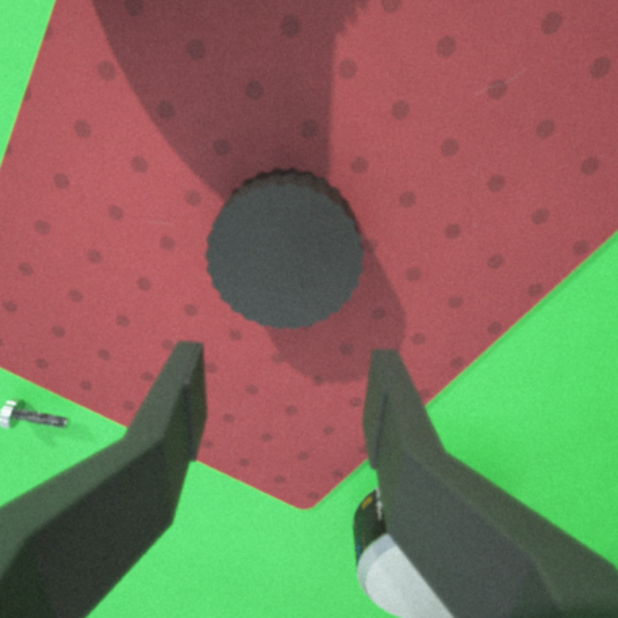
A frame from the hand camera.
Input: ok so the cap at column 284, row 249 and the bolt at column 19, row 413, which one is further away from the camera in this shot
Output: bolt
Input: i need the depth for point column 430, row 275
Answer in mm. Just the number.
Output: 177
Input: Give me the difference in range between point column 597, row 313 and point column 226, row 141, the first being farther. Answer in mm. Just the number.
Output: 40
